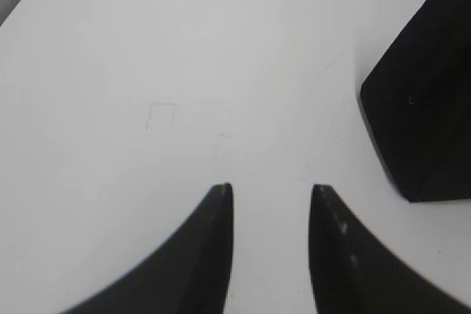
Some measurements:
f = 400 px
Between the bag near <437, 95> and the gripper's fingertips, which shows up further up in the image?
the bag near <437, 95>

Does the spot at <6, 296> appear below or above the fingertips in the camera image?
below

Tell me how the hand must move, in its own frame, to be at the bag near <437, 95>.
15.3 centimetres to the right / 4.8 centimetres down / 25.3 centimetres forward

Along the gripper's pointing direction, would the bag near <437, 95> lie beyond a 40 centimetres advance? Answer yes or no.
no

